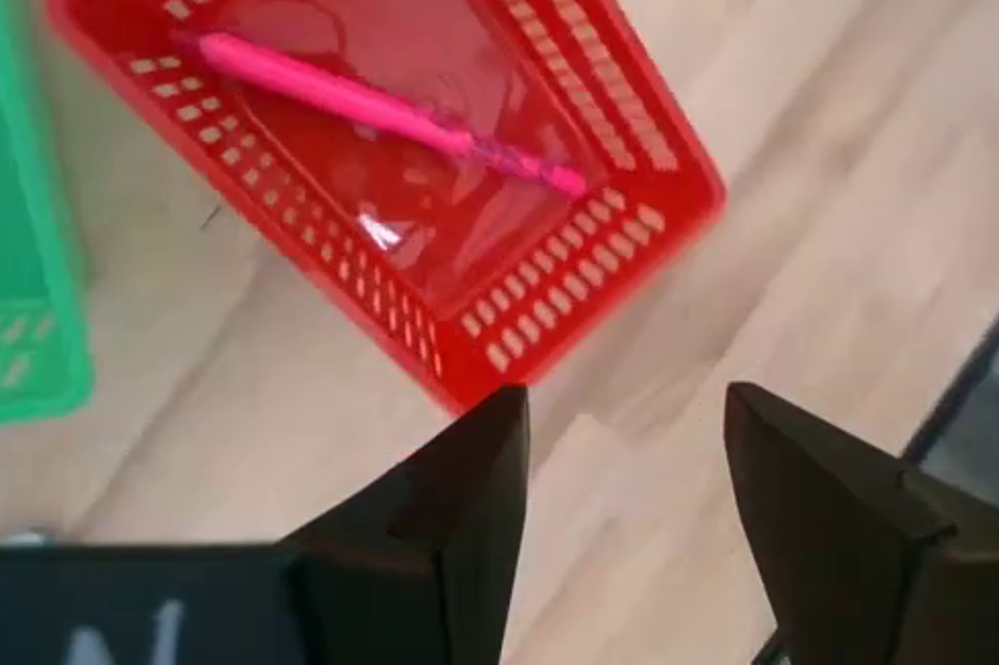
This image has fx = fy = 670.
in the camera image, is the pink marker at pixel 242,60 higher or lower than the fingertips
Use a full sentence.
The pink marker at pixel 242,60 is higher in the camera image.
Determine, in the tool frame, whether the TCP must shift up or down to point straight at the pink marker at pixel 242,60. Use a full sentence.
For pointing at the pink marker at pixel 242,60, the required vertical shift in gripper coordinates is up.
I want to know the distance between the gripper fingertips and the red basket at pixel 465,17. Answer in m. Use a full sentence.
The straight-line distance between the gripper tips and the red basket at pixel 465,17 is 0.166 metres.
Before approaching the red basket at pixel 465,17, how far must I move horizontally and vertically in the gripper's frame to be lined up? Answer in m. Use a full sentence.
Aligning the claw with the red basket at pixel 465,17 in gripper coordinates takes 0.046 metres to the left and 0.070 metres up.
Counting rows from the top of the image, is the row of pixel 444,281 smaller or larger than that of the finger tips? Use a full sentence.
The row number is smaller for pixel 444,281.
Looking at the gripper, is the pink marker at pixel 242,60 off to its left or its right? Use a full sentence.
Relative to the gripper, the pink marker at pixel 242,60 is on the left.
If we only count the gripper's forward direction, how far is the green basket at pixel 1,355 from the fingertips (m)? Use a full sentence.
Along where the gripper points, the separation between its tips and the green basket at pixel 1,355 is 0.064 metres.
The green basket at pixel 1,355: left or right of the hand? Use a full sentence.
The green basket at pixel 1,355 is positioned to the gripper's left.
